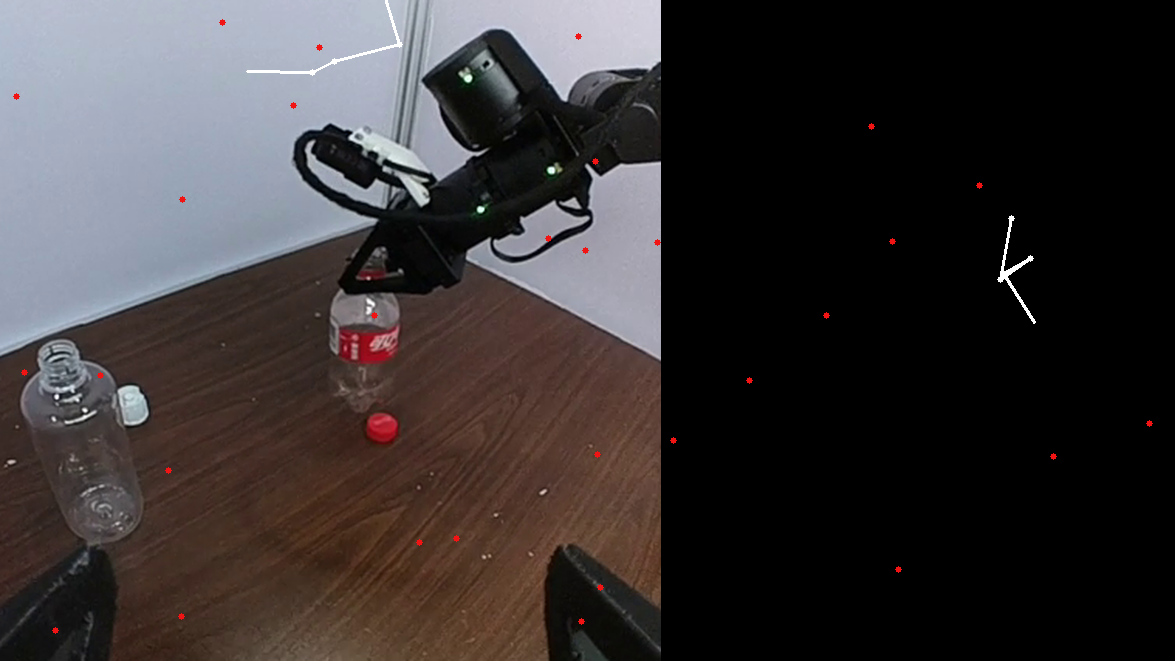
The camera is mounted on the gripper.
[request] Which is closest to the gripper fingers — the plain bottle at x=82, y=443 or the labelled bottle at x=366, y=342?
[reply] The plain bottle.
